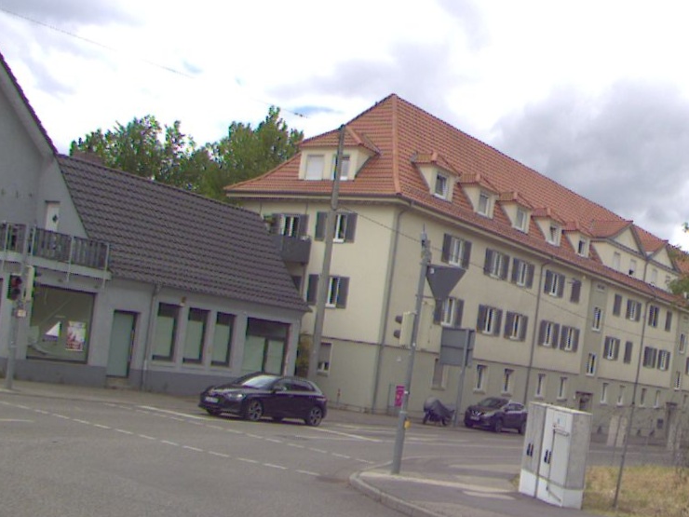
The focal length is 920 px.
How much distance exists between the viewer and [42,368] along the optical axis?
29180 millimetres

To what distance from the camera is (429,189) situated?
44124 mm

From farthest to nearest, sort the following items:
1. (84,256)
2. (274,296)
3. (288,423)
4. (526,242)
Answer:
(526,242) > (274,296) > (84,256) > (288,423)

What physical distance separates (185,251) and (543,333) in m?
24.6

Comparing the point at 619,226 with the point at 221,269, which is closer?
the point at 221,269

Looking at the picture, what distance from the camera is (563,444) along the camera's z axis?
1271cm

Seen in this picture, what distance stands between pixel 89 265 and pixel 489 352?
23807 mm

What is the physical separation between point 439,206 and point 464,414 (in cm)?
1054

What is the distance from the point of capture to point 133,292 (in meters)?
31.5

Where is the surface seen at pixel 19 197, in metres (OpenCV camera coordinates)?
(-10.48, -1.75, 33.30)

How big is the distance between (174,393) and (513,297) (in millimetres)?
22491

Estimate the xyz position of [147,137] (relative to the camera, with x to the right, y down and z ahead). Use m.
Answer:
(-8.60, -5.11, 44.99)

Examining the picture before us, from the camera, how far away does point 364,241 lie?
4220 cm

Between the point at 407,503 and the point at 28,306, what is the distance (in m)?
20.4

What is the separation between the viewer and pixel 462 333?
42.3 meters

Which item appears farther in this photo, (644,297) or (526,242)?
(644,297)

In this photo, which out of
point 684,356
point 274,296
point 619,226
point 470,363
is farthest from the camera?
point 684,356

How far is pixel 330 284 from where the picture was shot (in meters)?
43.2

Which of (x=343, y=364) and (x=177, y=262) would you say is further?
(x=343, y=364)

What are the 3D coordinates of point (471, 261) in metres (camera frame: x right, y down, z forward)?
(6.42, 0.10, 46.17)

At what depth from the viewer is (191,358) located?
1323 inches

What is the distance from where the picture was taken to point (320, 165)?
45404mm

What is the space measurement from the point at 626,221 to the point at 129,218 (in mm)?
38809
